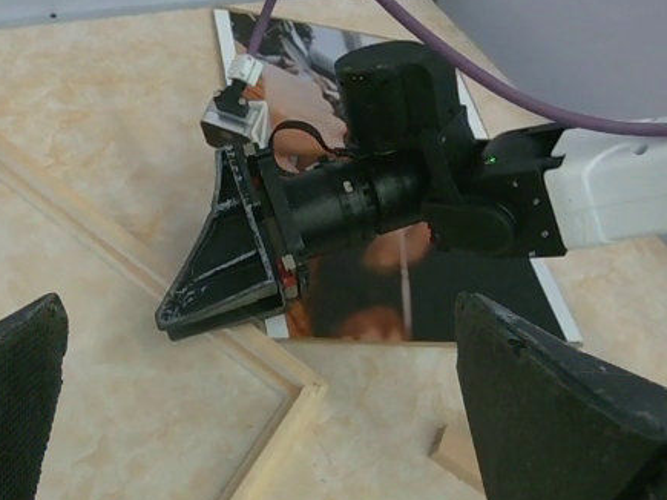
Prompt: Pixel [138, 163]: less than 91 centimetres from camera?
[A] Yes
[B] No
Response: A

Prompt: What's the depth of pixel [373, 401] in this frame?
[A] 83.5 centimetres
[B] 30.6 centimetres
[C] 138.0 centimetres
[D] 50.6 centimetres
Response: D

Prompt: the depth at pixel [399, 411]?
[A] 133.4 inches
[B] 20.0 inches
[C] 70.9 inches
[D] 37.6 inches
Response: B

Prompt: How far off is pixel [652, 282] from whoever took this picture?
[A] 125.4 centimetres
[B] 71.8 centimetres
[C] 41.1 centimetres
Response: B

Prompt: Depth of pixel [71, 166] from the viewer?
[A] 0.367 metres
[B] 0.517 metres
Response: B

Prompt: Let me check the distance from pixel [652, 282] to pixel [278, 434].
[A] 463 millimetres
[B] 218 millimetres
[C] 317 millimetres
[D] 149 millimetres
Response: A

